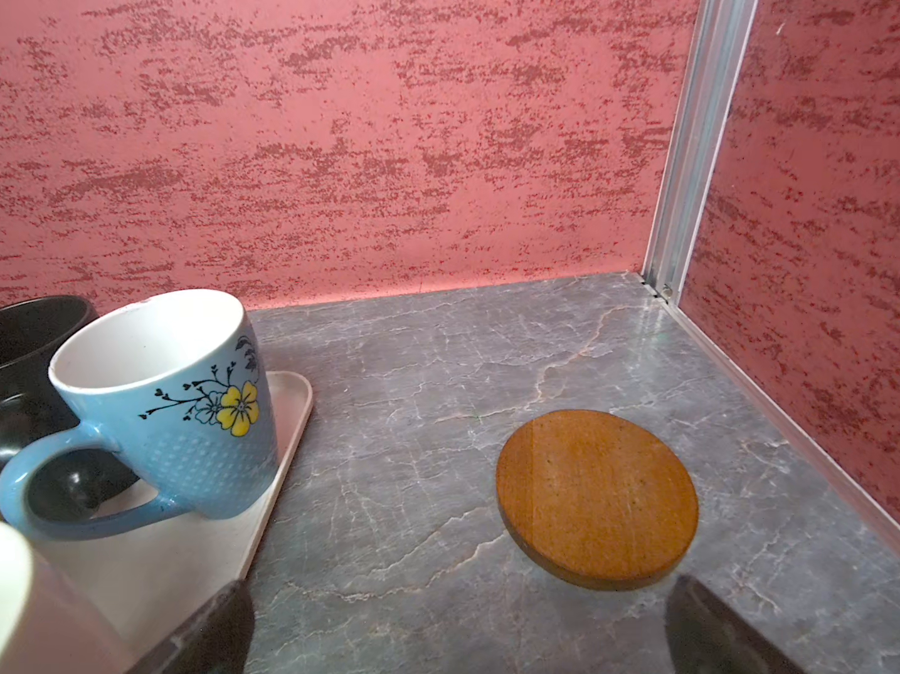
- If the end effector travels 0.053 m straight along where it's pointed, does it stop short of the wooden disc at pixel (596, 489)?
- Yes
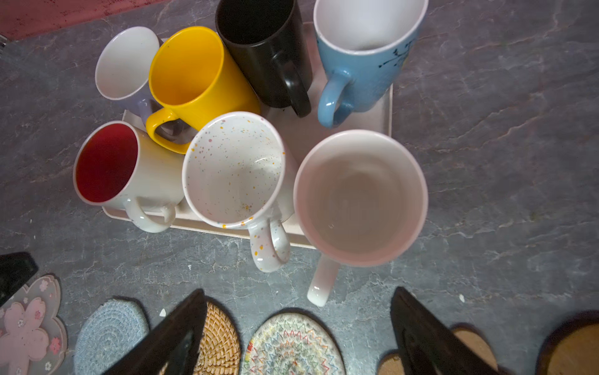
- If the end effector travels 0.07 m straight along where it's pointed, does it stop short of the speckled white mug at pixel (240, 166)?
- Yes
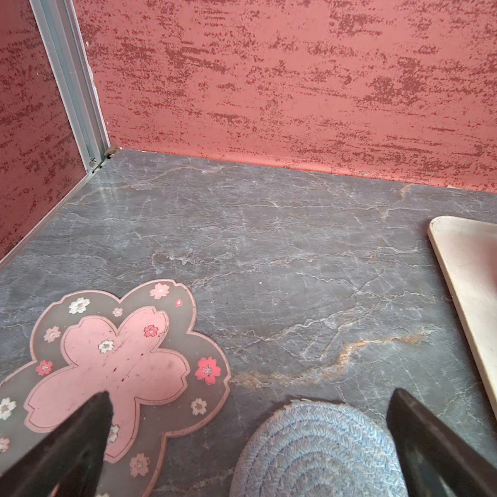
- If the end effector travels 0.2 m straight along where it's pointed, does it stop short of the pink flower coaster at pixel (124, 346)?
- No
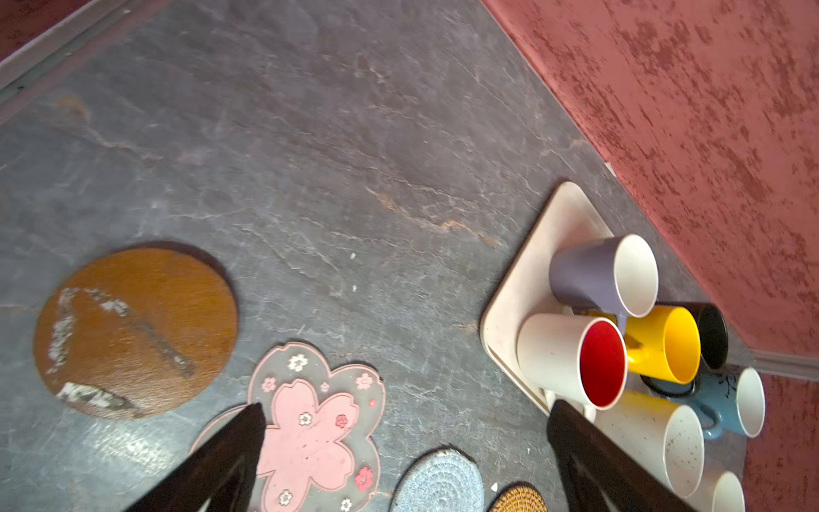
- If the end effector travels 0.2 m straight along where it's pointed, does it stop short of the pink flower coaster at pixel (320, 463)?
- No
